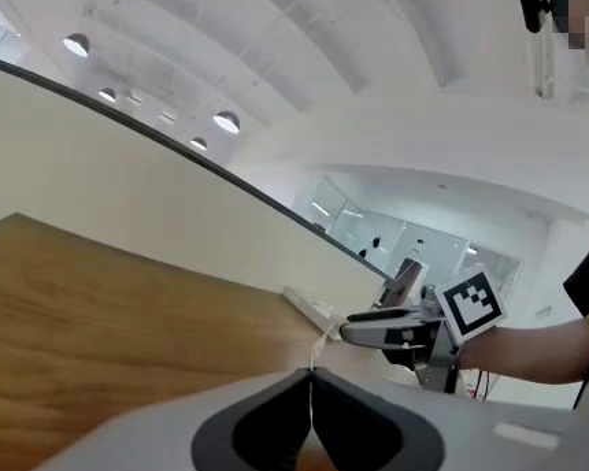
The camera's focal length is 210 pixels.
What's the z-distance of the point at 491,237 from the camera, in feet? A rough figure will do.
Answer:
8 feet
What's the z-distance of the point at 319,78 from the camera, in feet? A rough figure will do.
Answer:
11 feet
What's the z-distance of the point at 367,149 from the camera, in feet? A rough figure will do.
Answer:
9 feet
What's the z-distance of the point at 202,322 from the camera, in feet? A rough figure will do.
Answer:
1 foot
